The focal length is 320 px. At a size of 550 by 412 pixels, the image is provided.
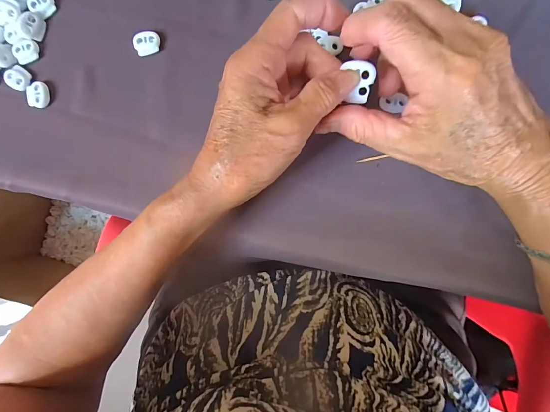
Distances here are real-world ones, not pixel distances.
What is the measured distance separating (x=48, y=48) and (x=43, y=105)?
5.2 cm

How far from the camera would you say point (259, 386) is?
8.48 inches

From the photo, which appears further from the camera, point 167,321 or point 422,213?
point 167,321

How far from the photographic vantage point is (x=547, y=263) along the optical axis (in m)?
0.221

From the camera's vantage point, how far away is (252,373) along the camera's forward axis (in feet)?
0.768

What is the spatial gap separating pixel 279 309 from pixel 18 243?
69.6 centimetres

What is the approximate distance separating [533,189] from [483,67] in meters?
0.079

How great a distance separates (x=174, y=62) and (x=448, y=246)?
0.882 feet

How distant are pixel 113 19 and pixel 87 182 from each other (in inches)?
5.57

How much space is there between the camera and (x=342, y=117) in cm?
20.3

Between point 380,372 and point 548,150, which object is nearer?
point 548,150

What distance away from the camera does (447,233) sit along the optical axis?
10.37 inches

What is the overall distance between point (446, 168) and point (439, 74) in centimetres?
5.9

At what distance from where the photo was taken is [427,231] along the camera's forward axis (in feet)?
0.868

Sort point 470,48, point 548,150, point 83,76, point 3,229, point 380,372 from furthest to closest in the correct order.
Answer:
point 3,229 > point 83,76 > point 380,372 > point 548,150 > point 470,48

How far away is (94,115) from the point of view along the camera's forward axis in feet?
0.868

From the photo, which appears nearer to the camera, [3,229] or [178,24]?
[178,24]

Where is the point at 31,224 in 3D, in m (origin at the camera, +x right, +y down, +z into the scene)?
(-0.568, 0.042, 0.687)

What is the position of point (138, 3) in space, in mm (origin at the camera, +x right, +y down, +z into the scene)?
(-117, -172, 260)

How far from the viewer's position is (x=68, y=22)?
0.856 feet

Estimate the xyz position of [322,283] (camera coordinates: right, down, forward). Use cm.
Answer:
(4.1, 7.0, 29.0)

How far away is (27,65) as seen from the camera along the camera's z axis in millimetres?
260

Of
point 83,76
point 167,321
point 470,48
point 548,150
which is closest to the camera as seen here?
point 470,48
